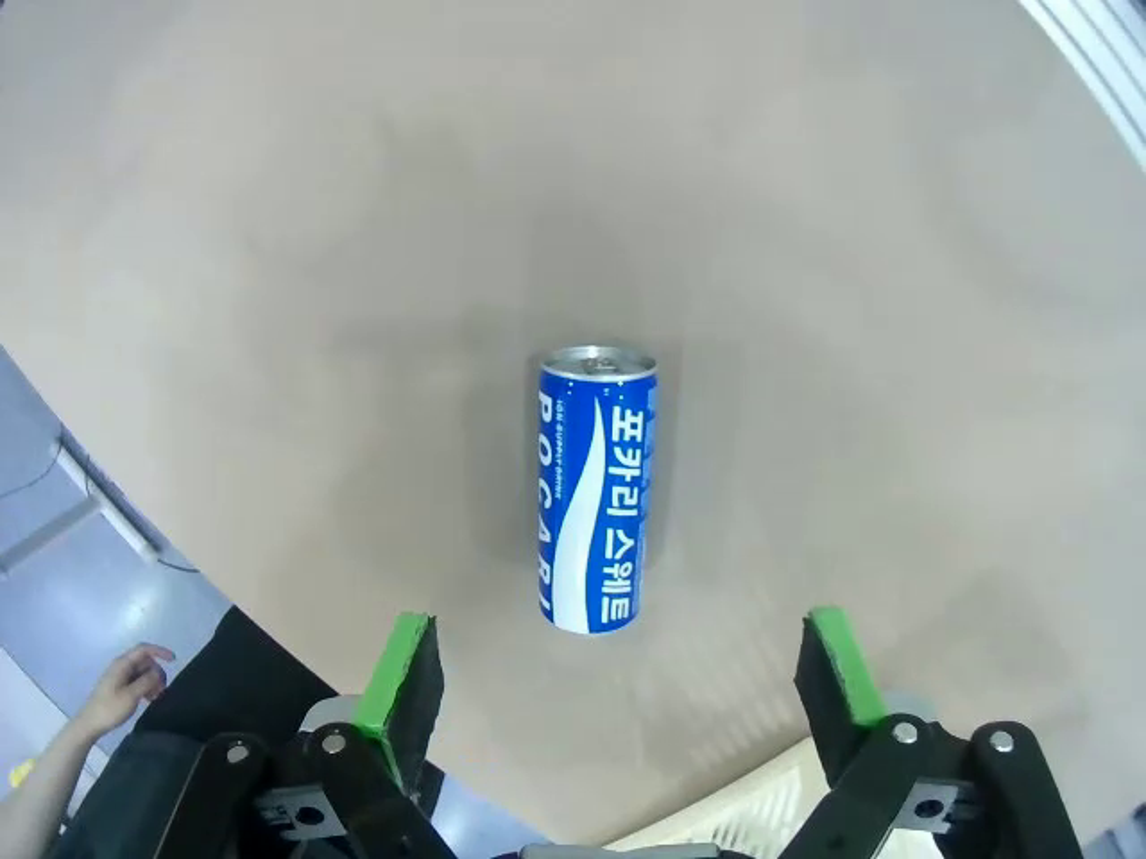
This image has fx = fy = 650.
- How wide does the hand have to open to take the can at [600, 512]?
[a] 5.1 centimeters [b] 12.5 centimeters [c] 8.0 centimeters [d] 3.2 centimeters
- a
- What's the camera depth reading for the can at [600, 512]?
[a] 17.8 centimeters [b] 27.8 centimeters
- b
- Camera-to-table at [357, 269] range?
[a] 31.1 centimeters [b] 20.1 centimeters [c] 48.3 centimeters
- a
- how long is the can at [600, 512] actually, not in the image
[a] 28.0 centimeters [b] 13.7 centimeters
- b
